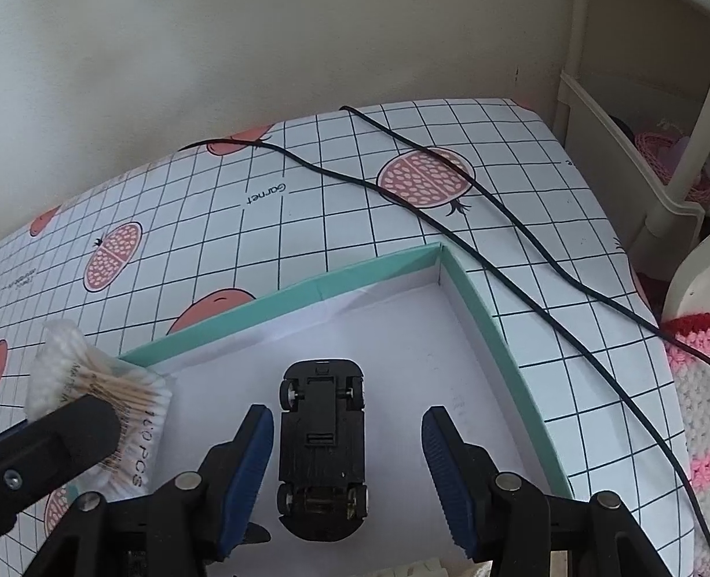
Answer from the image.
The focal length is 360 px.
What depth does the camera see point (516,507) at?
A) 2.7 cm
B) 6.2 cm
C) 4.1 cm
B)

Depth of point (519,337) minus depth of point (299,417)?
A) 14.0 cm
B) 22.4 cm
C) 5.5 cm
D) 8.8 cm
C)

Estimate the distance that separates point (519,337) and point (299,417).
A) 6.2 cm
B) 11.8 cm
B)

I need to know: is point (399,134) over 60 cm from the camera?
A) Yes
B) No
B)

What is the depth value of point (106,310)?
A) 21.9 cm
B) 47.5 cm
A)

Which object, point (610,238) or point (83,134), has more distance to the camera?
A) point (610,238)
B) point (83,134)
B)

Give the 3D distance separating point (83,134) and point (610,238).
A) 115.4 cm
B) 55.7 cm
B)

